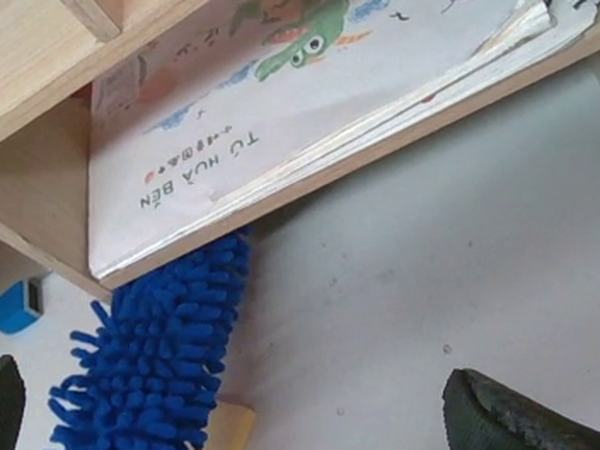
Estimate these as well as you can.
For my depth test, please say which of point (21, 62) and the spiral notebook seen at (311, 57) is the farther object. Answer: The spiral notebook seen at (311, 57).
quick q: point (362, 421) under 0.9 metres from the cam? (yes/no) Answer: Yes.
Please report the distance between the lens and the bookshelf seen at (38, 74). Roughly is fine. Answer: 0.30 metres.
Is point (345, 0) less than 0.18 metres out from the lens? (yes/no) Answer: No.
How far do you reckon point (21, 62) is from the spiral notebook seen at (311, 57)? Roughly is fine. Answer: 0.16 metres.
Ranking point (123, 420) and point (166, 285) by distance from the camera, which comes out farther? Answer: Point (166, 285).
